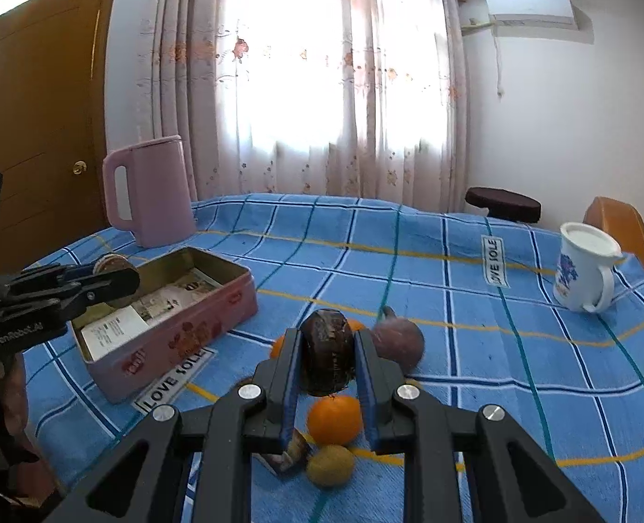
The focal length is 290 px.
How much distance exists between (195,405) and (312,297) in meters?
0.183

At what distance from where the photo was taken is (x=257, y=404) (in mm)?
72

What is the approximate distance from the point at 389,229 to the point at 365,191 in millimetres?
1260

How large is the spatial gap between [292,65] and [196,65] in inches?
18.17

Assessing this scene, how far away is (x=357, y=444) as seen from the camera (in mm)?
162

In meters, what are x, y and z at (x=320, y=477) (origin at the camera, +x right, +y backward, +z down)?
(-0.001, -0.128, 0.123)

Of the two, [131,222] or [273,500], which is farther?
[131,222]

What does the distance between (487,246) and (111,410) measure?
19.75 inches

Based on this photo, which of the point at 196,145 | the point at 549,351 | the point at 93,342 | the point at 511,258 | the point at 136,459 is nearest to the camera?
the point at 136,459

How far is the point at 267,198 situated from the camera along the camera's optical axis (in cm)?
56.0

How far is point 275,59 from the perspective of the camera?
1.064 metres

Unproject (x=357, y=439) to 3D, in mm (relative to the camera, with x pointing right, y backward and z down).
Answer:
(24, -166, 120)

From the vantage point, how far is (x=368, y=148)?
5.019 ft

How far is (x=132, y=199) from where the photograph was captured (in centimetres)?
47.3

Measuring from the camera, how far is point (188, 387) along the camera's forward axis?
0.205m

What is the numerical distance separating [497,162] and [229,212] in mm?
2367

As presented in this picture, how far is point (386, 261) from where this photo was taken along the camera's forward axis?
41.2cm

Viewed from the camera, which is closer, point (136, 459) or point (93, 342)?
point (136, 459)

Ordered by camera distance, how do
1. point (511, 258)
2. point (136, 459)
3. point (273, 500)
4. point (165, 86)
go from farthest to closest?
point (165, 86), point (511, 258), point (273, 500), point (136, 459)

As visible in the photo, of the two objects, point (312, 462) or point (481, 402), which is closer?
point (312, 462)

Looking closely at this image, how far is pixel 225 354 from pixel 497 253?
38.8cm

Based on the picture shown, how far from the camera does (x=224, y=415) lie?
0.065 metres

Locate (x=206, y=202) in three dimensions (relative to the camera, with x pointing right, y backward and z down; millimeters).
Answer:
(-272, -624, -138)
